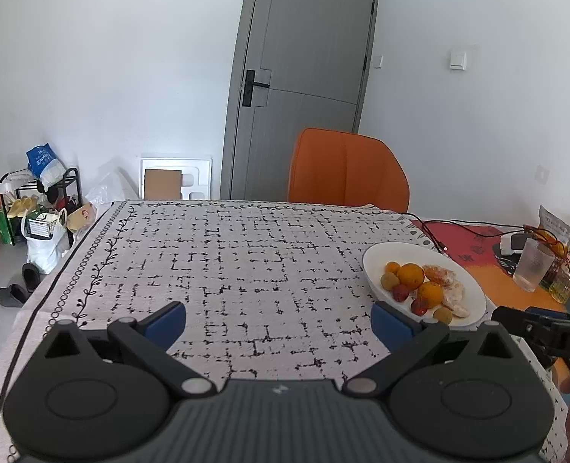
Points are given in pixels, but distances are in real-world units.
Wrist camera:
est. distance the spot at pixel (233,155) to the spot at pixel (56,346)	168.3 centimetres
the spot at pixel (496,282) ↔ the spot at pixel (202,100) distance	164.6 centimetres
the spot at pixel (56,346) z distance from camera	6.2 centimetres
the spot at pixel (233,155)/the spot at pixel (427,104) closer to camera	the spot at pixel (427,104)
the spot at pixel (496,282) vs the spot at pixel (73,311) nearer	the spot at pixel (73,311)
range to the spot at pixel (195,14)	123.4 centimetres
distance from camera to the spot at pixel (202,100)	149.6 centimetres
